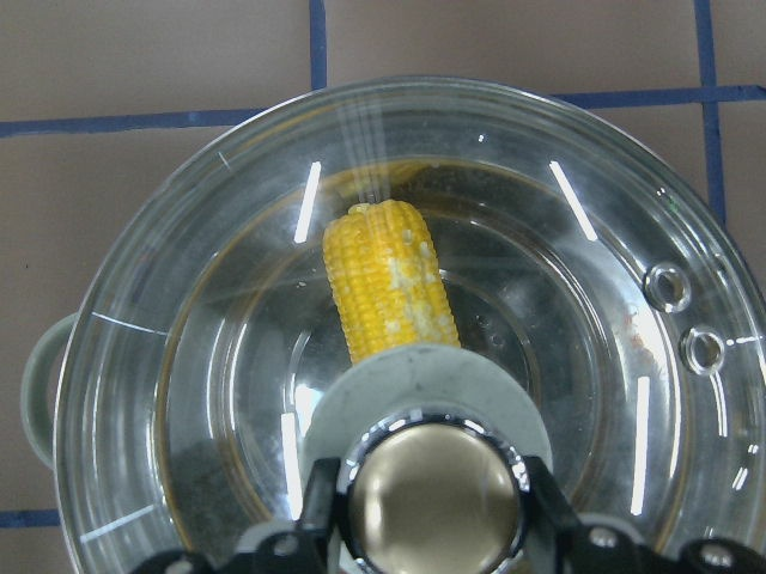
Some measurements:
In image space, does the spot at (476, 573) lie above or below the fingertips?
Below.
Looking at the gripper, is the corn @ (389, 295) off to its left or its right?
left
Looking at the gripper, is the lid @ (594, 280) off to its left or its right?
right
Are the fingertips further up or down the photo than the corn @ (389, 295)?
Down.
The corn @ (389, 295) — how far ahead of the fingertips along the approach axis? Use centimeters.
8.4
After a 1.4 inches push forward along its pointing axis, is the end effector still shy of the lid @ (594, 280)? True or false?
True.
